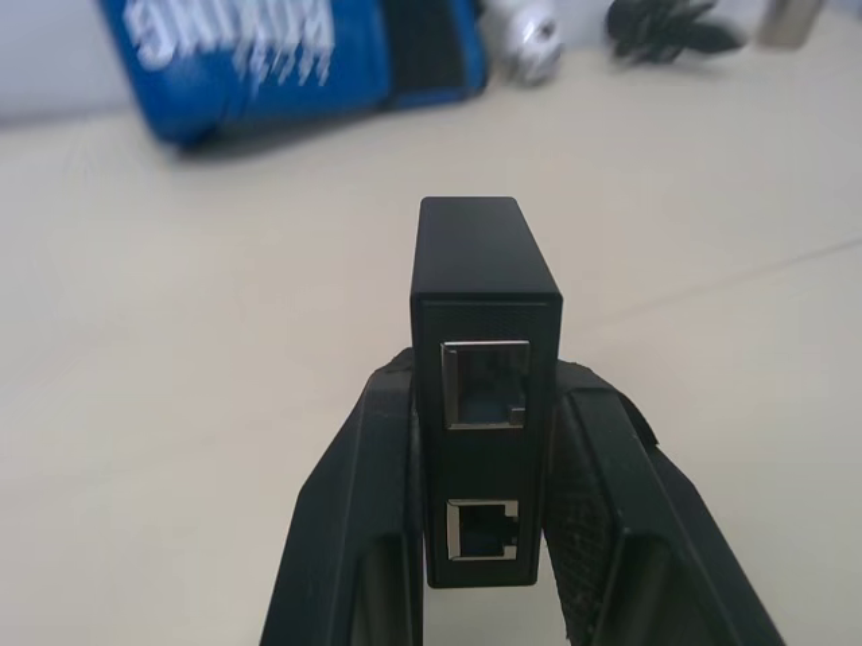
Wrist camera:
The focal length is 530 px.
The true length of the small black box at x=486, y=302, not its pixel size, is 7.1 centimetres.
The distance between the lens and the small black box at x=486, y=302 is 6.8 centimetres.
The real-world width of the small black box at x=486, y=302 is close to 1.9 centimetres.
